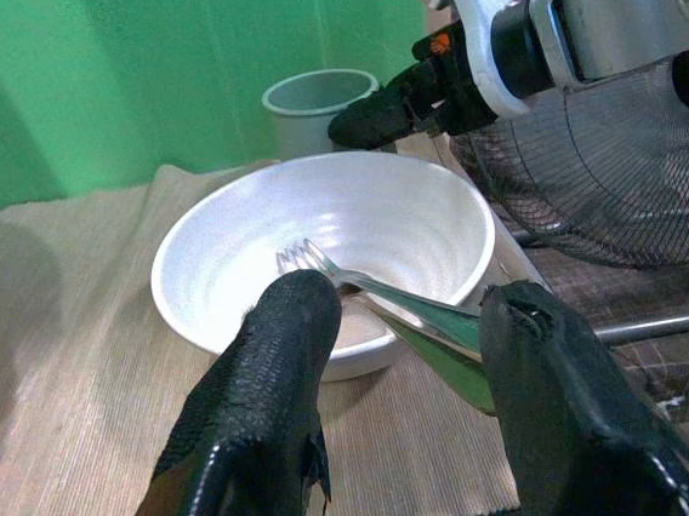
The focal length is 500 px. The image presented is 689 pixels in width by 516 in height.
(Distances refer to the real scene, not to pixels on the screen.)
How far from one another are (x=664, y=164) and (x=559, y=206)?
10.4 centimetres

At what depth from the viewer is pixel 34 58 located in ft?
1.18

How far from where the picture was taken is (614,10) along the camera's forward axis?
187 mm

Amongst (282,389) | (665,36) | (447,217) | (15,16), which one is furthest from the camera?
(15,16)

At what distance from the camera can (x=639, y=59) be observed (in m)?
0.19

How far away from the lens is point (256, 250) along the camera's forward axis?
10.96 inches

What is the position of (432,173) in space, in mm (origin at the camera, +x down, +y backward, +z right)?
(-43, -252, 45)

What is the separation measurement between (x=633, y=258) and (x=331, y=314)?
566 millimetres

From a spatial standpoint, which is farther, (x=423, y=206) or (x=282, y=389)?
(x=423, y=206)

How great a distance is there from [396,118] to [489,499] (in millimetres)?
189

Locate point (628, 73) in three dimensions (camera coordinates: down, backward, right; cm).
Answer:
(-7.6, -19.8, 11.8)

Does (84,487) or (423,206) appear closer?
(84,487)

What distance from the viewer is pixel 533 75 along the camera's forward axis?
21.9 cm

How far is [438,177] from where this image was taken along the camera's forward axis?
0.819 ft

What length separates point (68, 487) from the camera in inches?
8.21

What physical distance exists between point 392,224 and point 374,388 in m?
0.09

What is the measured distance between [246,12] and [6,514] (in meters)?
0.33

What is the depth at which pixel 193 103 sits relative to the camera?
1.280 feet

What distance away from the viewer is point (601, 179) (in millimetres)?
487

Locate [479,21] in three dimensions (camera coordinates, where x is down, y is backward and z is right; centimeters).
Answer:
(-10.7, -21.9, 6.1)

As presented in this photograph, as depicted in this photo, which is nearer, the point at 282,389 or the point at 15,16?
the point at 282,389

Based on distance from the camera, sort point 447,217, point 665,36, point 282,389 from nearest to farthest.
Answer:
point 282,389 < point 665,36 < point 447,217
